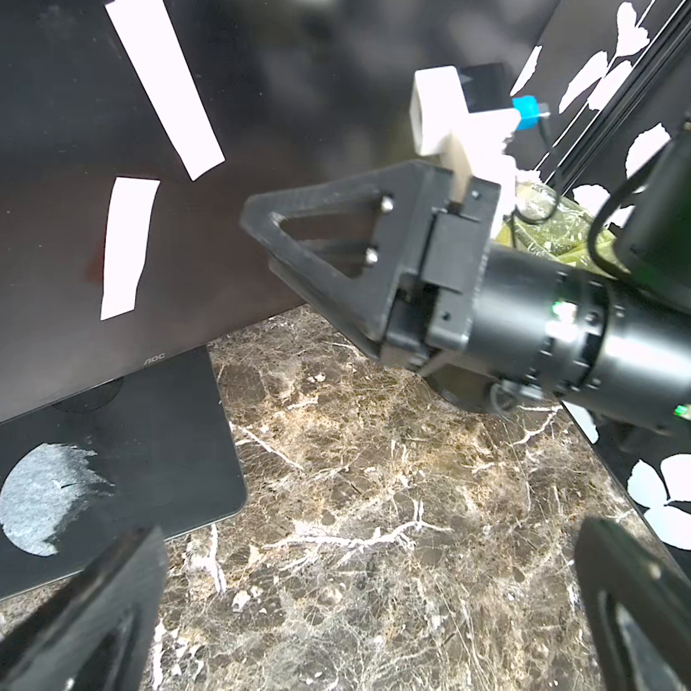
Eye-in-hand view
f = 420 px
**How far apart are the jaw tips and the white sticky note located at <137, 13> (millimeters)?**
182 mm.

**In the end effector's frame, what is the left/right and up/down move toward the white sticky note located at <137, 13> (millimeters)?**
Left 82 mm; up 109 mm.

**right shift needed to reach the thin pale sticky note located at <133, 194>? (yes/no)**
No.

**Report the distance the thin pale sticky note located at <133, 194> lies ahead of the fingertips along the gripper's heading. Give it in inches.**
5.4 in.

